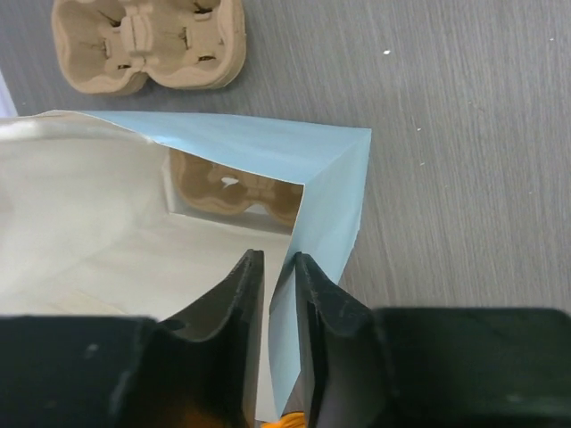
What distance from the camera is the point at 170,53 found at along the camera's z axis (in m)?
0.361

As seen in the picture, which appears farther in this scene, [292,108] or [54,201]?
[292,108]

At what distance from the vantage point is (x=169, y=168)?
39.9 cm

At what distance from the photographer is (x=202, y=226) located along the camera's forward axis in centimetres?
39.4

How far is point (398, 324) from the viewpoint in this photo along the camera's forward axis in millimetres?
34

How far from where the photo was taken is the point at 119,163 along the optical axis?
33.3 centimetres

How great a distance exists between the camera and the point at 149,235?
35.8 centimetres

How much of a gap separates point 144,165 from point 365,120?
9.23 inches

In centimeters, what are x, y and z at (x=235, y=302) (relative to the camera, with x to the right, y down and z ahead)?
(-1.3, 2.2, 8.8)

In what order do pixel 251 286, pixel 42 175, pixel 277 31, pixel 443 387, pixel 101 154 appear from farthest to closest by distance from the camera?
pixel 277 31 → pixel 101 154 → pixel 42 175 → pixel 251 286 → pixel 443 387

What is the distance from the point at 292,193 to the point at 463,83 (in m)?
0.198

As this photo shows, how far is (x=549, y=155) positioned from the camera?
0.320 m

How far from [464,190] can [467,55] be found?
0.415ft

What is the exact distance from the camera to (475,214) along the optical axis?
354 mm

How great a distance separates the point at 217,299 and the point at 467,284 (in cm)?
36.0

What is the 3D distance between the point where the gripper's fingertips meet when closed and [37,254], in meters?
0.212

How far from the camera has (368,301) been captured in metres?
0.417

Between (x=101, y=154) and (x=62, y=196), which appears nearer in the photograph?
(x=62, y=196)

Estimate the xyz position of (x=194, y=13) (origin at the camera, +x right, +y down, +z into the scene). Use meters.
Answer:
(-0.096, -0.209, 0.360)

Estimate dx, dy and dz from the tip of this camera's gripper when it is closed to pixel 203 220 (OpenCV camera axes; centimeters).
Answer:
(-9.2, -1.3, 25.7)

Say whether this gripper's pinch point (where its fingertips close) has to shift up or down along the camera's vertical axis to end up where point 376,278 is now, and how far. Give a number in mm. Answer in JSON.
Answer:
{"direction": "down", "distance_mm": 55}

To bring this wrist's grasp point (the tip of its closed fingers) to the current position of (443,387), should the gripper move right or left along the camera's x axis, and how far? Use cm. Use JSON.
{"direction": "right", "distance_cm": 1.7}

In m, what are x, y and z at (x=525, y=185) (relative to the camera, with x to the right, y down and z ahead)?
(0.230, -0.029, 0.333)

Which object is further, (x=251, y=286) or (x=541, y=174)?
(x=541, y=174)

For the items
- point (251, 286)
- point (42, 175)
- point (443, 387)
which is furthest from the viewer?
point (42, 175)

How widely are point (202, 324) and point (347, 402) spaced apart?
3.3 cm
